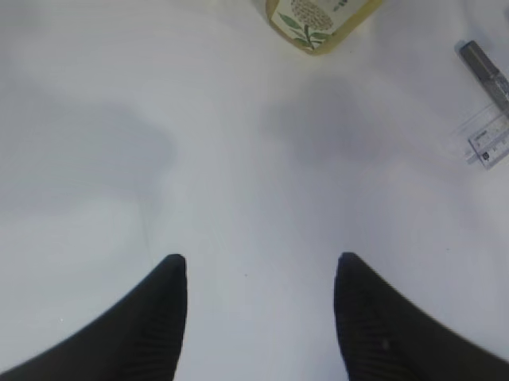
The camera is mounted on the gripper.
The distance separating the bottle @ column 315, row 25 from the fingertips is 15.5 centimeters.
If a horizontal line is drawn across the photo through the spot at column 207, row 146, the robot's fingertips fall below it.
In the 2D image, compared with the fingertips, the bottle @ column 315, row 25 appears higher.
